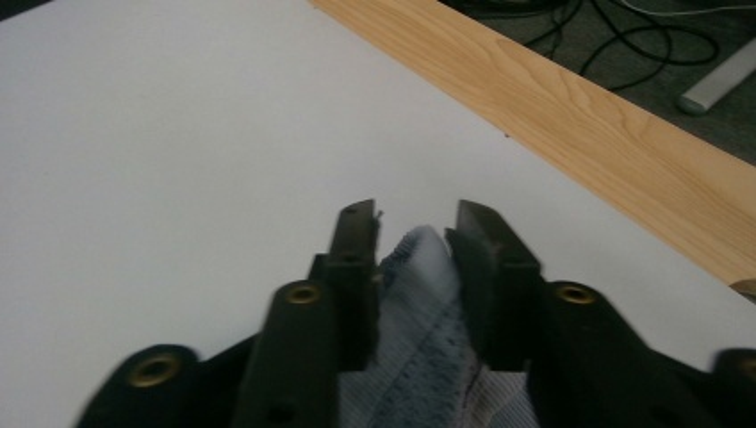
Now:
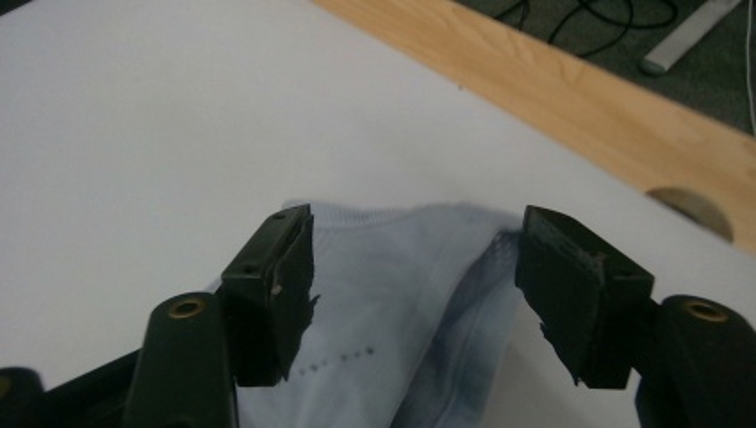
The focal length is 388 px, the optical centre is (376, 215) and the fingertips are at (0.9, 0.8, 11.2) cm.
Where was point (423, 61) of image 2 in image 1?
[461, 98]
